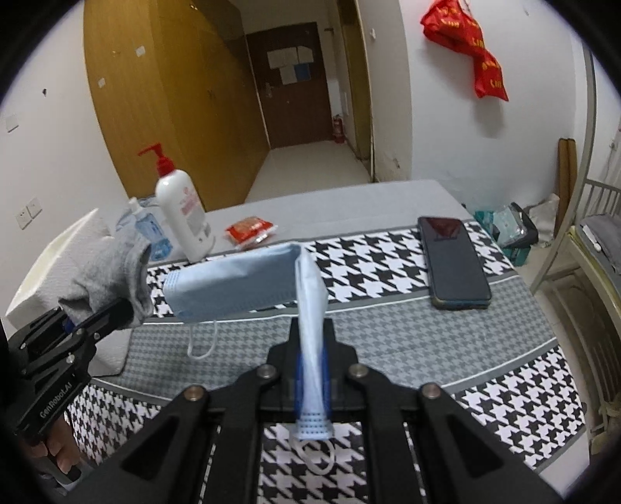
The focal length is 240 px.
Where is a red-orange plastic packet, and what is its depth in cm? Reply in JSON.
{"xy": [248, 232], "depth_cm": 34.7}
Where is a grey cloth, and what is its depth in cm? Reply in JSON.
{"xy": [115, 273], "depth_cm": 12.0}
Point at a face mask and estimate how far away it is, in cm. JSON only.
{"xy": [259, 278], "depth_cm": 12.1}
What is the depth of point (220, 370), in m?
0.215
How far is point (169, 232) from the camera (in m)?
0.452
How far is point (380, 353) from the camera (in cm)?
20.6
